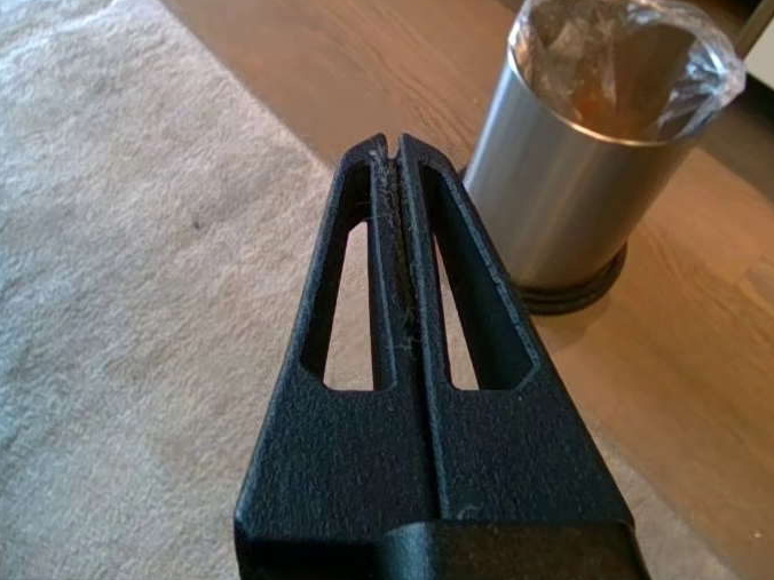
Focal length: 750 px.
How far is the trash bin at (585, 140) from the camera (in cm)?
69.5
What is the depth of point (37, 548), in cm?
71.2
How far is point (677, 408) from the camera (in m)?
0.813
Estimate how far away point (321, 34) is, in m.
1.108
